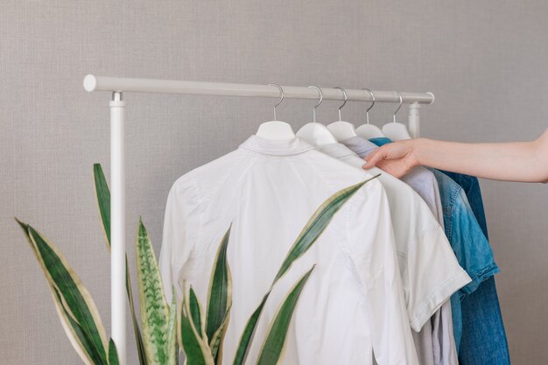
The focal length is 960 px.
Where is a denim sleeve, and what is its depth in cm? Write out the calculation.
Pixel: (470, 243)
Edge pixels: (456, 192), (481, 283)
Size in pixels = √((481 - 456)² + (283 - 192)²) = 94 px
True size ≈ 21.2 cm
Depth = focal length · true size / size in pixels = 960 · 21.2 / 94 = 216.5 cm
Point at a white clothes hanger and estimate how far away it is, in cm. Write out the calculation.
Pixel: (316, 129)
Edge pixels: (312, 85), (317, 146)
Size in pixels = √((317 - 312)² + (146 - 85)²) = 61 px
True size ≈ 13.8 cm
Depth = focal length · true size / size in pixels = 960 · 13.8 / 61 = 217.2 cm
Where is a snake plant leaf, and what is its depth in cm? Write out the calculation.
Pixel: (219, 289)
Edge pixels: (210, 343), (229, 227)
Size in pixels = √((229 - 210)² + (343 - 227)²) = 118 px
True size ≈ 22.0 cm
Depth = focal length · true size / size in pixels = 960 · 22.0 / 118 = 179.0 cm
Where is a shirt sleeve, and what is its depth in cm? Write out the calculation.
Pixel: (179, 234)
Edge pixels: (168, 302), (186, 177)
Size in pixels = √((186 - 168)² + (302 - 177)²) = 126 px
True size ≈ 27.0 cm
Depth = focal length · true size / size in pixels = 960 · 27.0 / 126 = 205.7 cm
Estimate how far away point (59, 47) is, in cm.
221.1
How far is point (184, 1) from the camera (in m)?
2.39
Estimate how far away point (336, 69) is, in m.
2.69
